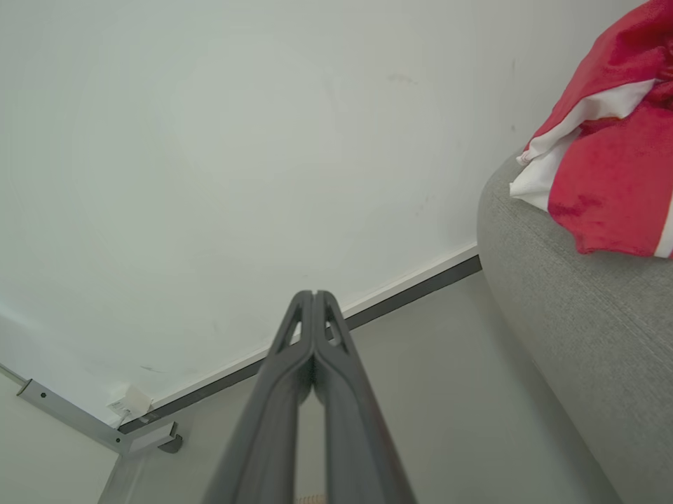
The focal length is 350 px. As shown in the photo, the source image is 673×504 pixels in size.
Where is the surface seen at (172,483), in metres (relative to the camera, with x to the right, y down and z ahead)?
(-0.405, 0.571, 0.769)

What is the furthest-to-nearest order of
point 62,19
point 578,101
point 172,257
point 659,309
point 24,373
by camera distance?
point 24,373 > point 172,257 > point 62,19 > point 578,101 > point 659,309

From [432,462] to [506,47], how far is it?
0.657 m

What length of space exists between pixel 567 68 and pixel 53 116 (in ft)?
2.828

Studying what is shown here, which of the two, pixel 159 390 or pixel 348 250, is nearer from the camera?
pixel 348 250

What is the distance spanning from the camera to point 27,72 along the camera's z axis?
21.10 inches

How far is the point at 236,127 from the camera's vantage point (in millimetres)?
600

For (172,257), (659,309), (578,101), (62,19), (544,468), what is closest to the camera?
(659,309)

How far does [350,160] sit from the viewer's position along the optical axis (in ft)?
2.094

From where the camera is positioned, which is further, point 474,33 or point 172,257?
point 172,257

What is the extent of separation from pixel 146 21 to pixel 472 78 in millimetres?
512

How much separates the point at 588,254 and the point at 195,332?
819 millimetres

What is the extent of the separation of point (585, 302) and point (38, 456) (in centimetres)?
103.0

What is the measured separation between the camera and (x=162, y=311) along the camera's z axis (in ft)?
2.620

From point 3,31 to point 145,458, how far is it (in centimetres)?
101.8

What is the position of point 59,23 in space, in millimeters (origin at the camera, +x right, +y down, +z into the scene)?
(-424, -353, 508)

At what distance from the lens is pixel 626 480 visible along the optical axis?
228mm

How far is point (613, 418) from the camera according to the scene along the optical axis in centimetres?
22.1

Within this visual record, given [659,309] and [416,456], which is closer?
[659,309]

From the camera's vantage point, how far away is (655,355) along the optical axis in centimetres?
19.8

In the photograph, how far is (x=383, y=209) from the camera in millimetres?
691

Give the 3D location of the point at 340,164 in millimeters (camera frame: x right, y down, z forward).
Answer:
(4, -158, 641)

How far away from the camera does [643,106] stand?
0.231 meters
